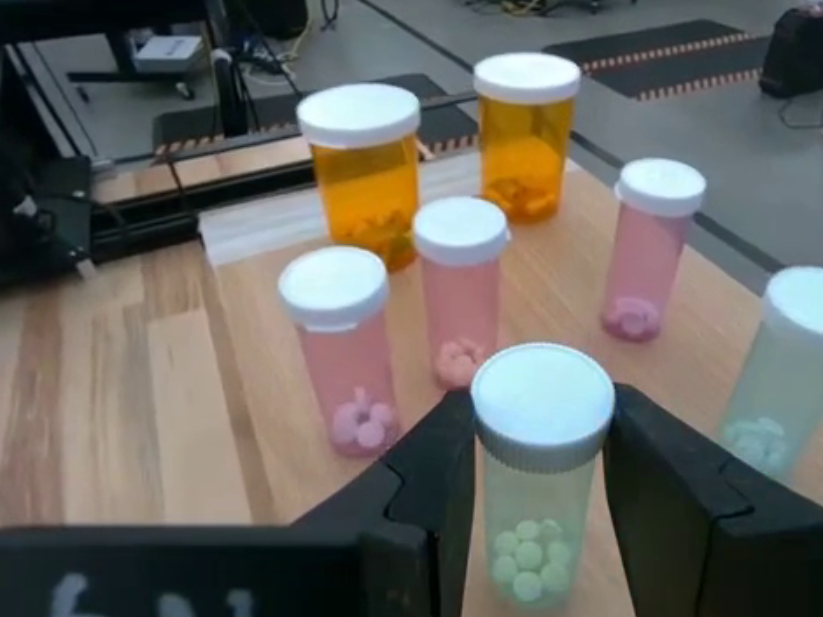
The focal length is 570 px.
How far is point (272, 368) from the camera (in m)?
0.202
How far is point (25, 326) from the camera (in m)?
0.435
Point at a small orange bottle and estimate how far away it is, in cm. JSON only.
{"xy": [527, 83], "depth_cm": 23.1}
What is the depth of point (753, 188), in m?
2.286
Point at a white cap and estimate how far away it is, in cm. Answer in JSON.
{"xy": [543, 390], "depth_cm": 10.4}
